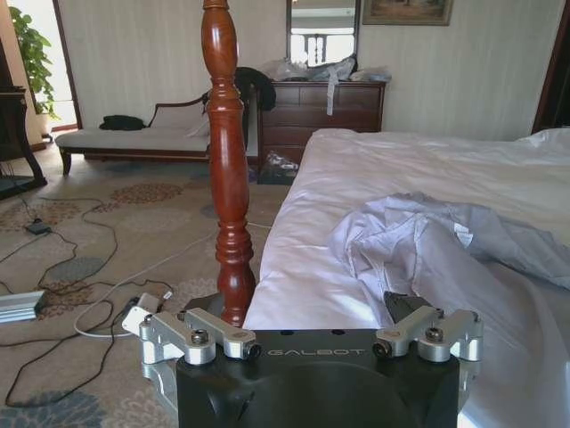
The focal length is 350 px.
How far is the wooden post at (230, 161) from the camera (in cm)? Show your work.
True size ≈ 8.6 cm
Edge pixels: (210, 163), (246, 161)
Apparent size = √((246 - 210)² + (163 - 161)²) = 36 px
Depth = focal length × true size / apparent size = 350 × 8.6 / 36 = 83.6 cm
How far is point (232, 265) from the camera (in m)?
0.938
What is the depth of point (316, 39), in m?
3.447
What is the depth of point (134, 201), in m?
2.755
